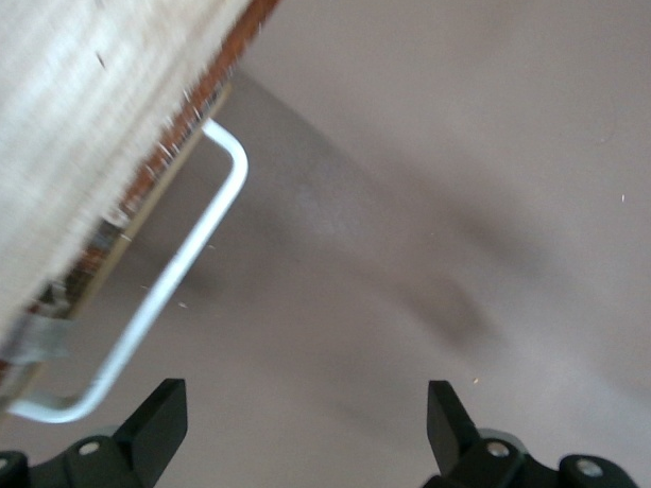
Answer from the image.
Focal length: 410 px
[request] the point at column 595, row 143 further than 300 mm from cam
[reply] Yes.
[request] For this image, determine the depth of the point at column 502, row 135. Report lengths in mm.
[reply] 417 mm.
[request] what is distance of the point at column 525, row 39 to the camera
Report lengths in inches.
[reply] 16.1 in.
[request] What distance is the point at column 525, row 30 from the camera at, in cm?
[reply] 40.9 cm.
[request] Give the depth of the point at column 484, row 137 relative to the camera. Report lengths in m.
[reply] 0.411 m.
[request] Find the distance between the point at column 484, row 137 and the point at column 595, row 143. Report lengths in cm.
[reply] 14.5 cm.
